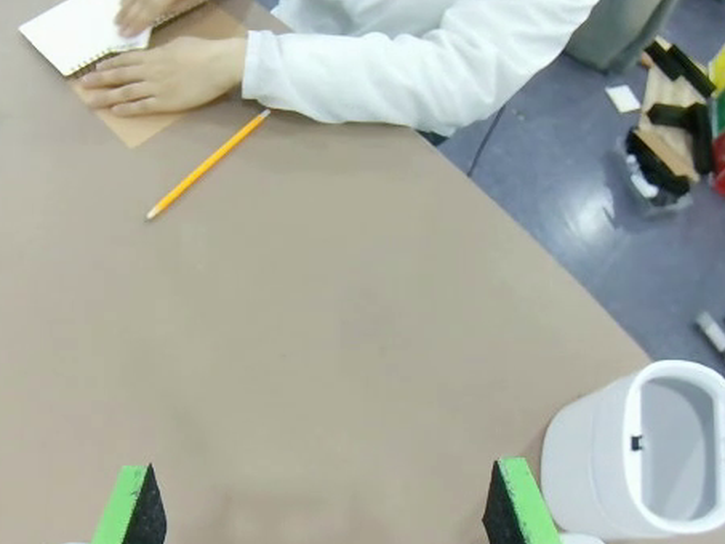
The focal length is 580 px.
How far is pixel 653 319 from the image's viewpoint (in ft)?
5.499

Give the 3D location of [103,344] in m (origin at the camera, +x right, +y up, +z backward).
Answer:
(-0.226, -0.062, -0.471)

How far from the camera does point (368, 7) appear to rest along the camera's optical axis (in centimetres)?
66.7

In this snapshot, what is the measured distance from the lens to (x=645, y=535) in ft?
1.226

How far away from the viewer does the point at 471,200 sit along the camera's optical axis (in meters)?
0.602

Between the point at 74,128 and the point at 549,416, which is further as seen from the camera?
the point at 74,128

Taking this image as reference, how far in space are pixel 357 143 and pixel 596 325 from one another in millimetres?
313

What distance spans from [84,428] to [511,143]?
1679 millimetres

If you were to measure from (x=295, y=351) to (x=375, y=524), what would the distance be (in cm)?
16.4

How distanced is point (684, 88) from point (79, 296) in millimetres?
2466

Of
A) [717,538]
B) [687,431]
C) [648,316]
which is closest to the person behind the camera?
[687,431]

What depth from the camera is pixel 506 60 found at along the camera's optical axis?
22.24 inches

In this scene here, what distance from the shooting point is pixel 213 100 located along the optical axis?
23.69 inches

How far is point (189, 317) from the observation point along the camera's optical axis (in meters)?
0.496

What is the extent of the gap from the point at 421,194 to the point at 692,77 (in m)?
2.215

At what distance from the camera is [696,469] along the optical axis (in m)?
0.434

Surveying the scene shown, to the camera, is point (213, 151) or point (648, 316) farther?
point (648, 316)

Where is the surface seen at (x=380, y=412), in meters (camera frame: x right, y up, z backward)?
(0.016, -0.120, -0.491)

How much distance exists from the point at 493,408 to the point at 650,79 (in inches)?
84.26

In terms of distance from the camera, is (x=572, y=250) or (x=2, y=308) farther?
(x=572, y=250)

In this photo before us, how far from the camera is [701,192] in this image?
1947mm

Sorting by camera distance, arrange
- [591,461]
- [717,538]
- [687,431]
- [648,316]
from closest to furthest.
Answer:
1. [591,461]
2. [687,431]
3. [717,538]
4. [648,316]

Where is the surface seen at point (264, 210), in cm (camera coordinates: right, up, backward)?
(-9.4, 6.0, -55.5)
